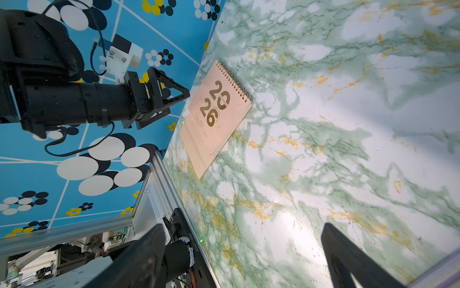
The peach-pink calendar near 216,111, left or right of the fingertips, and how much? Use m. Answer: Maybe 0.050 m left.
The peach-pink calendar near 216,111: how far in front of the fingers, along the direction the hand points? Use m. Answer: Around 0.268 m to go.
